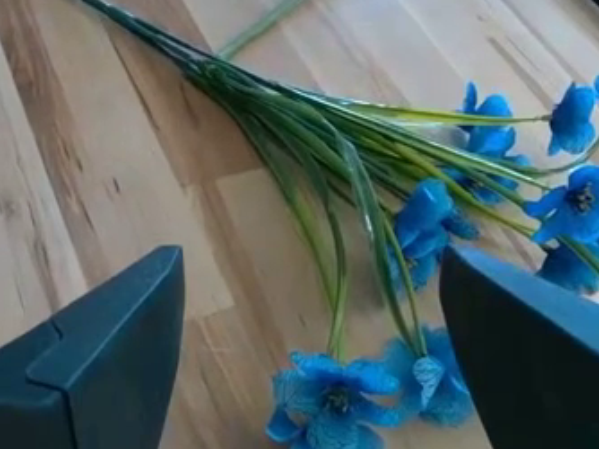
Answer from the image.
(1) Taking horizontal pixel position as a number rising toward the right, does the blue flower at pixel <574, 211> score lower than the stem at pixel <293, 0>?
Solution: No.
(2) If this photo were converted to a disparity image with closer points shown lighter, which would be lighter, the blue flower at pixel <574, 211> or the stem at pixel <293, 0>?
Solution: The blue flower.
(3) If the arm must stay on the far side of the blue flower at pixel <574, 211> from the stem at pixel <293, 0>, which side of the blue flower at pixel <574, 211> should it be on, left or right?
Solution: Right.
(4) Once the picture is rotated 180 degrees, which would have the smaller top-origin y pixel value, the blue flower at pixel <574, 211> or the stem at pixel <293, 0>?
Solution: The blue flower.
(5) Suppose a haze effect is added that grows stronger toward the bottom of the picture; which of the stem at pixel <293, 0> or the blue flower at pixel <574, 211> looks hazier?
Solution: The blue flower.
